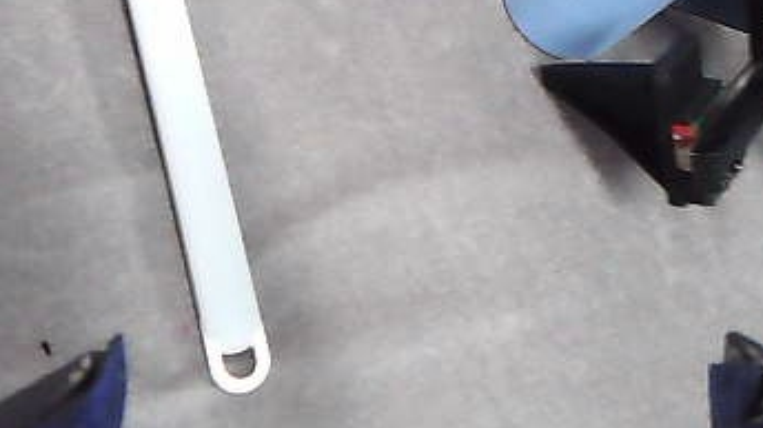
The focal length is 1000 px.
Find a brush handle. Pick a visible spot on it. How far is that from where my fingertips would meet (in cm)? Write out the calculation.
Where the fingertips would meet: at (422, 371), depth ≈ 13.3 cm
Brush handle: at (231, 322), depth ≈ 32.5 cm
Ahead = object depth - fingertip depth = 32.5 - 13.3 = 19.2 cm
Right of the fingertips ≈ -6.2 cm
Down from the fingertips ≈ 2.3 cm
Total distance = √(ahead² + right² + down²) = √(19.2² + (-6.2)² + 2.3²) = 20.3 cm
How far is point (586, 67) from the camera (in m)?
0.418
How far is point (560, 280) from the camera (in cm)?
39.0
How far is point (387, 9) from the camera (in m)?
0.422
